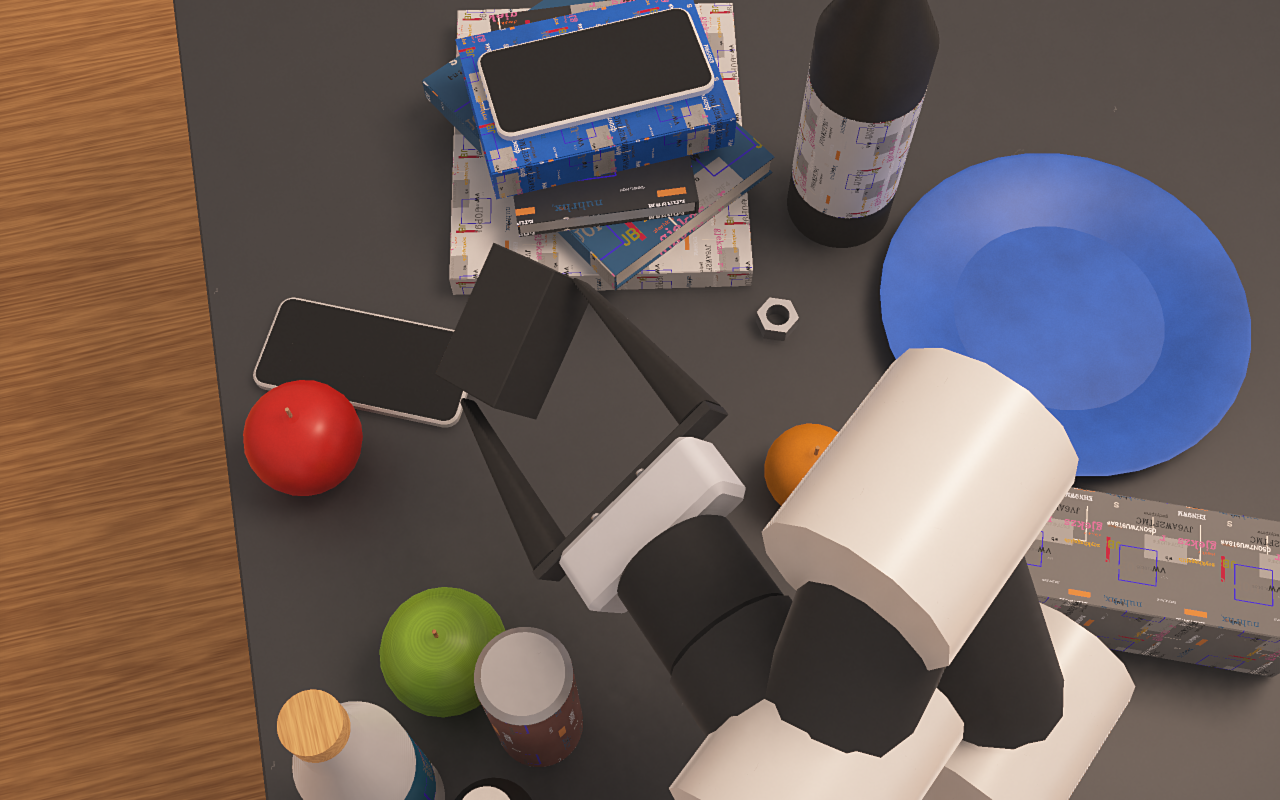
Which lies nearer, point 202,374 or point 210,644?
point 210,644

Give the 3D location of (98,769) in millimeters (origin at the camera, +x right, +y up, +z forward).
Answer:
(-577, -394, 1448)

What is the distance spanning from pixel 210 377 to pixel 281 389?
2.708 ft

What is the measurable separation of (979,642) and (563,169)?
464 mm

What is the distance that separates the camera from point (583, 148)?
91.5 centimetres

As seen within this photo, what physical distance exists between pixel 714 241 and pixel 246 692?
2.723 feet

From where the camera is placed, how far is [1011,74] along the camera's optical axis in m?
1.051

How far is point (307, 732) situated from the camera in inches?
24.11

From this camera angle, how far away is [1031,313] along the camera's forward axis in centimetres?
95.8

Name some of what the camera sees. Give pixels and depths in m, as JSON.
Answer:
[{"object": "box", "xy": [1164, 579], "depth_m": 0.800}]

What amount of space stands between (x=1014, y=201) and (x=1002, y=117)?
83mm

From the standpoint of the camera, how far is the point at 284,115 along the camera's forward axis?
40.85 inches

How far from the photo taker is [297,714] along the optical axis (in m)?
0.616

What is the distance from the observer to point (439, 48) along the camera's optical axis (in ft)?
3.491

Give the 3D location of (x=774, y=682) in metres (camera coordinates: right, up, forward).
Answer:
(0.060, -0.125, 0.603)

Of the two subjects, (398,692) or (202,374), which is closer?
(398,692)

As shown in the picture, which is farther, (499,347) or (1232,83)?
(1232,83)

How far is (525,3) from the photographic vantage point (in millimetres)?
1082
